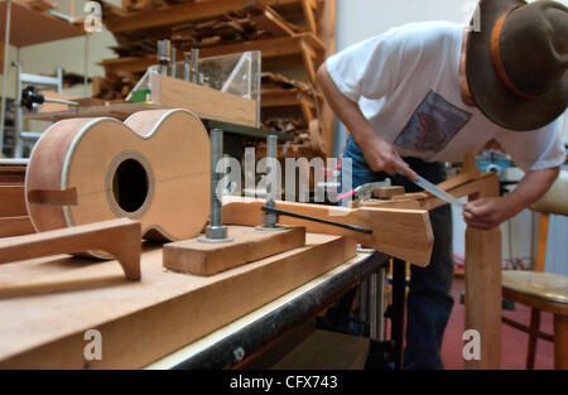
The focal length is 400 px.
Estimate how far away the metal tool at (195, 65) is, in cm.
174.7
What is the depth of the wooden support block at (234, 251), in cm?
52.3
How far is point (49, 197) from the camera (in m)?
0.560
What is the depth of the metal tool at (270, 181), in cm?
69.3
